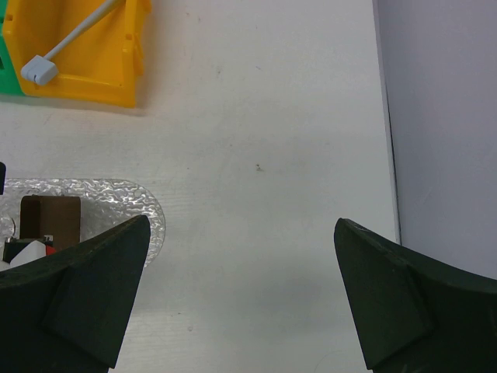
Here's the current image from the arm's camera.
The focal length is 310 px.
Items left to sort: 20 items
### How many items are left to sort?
20 items

### the orange bin at (117, 86) less than 18 centimetres from the end effector fingertips
No.

### Compared with the jaws, is the spot at (39, 71) on the left or the right?
Left.

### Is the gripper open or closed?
The gripper is open.

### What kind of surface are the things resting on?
A plain, pale tabletop

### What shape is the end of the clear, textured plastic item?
Rounded

